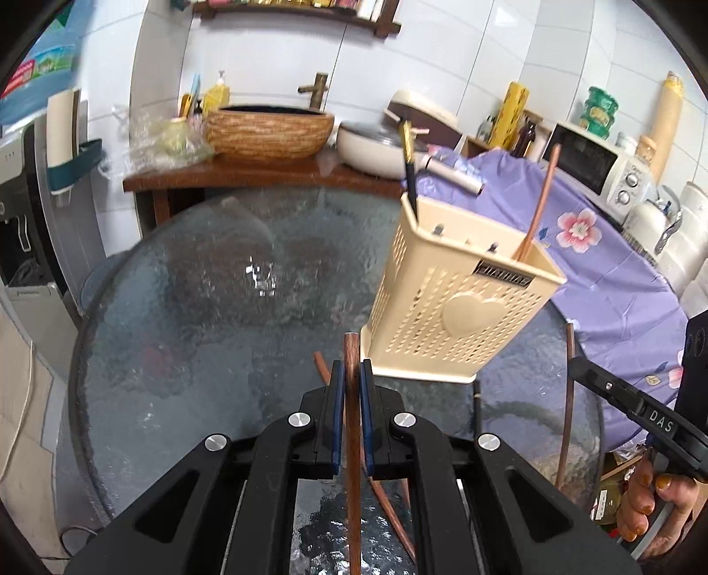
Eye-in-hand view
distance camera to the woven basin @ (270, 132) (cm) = 55.0
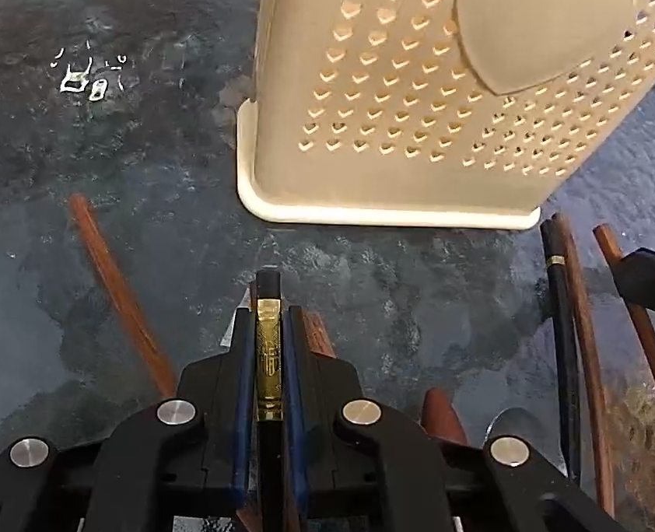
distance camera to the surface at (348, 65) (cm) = 11.3
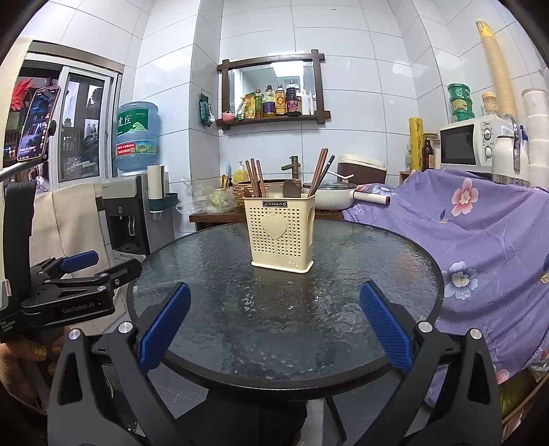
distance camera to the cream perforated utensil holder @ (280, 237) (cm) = 42.9
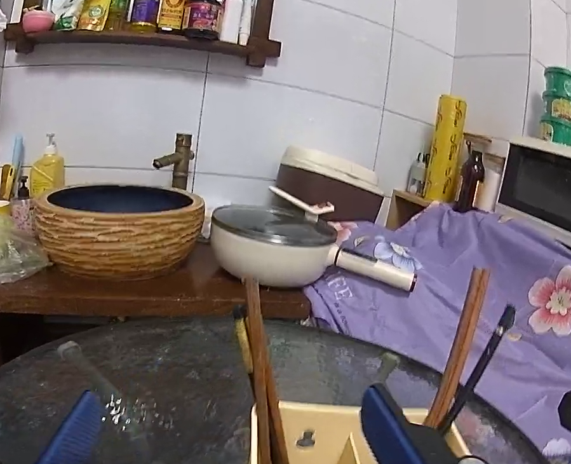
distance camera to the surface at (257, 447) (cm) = 19.9
